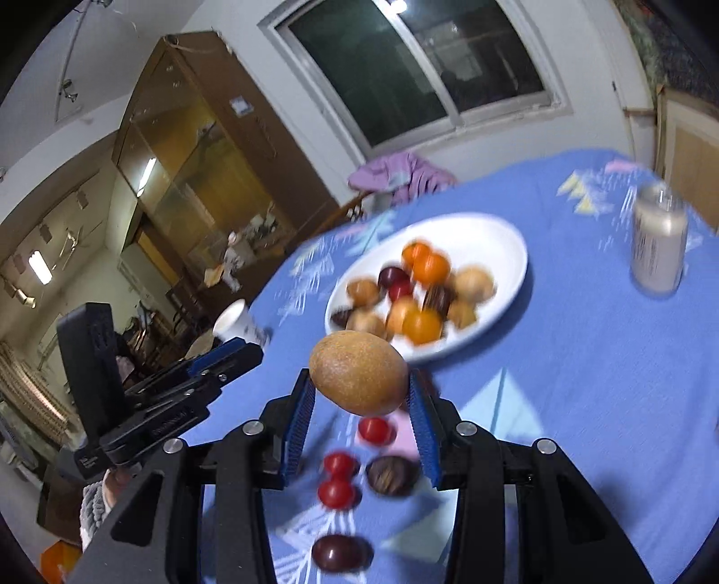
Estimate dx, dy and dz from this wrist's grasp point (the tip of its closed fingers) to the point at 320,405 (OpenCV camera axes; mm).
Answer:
(-47, 74, 165)

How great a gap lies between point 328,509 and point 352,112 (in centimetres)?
165.8

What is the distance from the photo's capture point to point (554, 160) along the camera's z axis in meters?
0.392

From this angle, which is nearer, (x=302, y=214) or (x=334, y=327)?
(x=334, y=327)

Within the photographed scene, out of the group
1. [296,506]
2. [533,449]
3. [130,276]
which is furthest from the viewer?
[130,276]

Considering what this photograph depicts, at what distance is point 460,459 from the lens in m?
0.068

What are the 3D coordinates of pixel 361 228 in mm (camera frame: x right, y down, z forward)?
(-1, -178, 615)

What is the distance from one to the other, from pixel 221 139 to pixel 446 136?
1088mm

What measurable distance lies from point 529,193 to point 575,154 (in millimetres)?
184

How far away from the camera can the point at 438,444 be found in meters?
0.072

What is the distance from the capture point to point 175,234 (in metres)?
1.640

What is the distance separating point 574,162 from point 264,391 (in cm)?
66.4

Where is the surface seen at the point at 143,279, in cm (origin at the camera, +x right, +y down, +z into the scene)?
(-354.0, -43.7, 346.3)

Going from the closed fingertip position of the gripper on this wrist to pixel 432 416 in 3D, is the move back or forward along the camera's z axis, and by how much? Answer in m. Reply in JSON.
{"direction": "back", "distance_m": 0.043}

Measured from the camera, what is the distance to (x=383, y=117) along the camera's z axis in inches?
49.04

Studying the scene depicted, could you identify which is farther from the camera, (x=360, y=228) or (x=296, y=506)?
(x=360, y=228)

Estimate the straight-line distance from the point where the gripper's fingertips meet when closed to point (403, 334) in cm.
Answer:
13.8

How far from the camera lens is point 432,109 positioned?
112.1 centimetres

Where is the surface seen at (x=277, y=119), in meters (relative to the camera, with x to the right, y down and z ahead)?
(-0.456, -1.015, 1.205)

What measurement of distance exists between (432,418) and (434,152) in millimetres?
1380

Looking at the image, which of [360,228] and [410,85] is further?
[410,85]

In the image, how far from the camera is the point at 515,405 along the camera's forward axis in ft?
0.598

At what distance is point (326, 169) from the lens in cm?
141.7

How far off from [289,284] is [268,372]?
263 mm

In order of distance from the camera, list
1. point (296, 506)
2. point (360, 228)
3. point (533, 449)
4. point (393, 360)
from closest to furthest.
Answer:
point (533, 449), point (393, 360), point (296, 506), point (360, 228)

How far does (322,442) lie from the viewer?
254 mm

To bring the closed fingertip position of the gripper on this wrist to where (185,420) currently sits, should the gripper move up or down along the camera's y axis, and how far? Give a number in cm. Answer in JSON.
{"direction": "down", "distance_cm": 2.9}
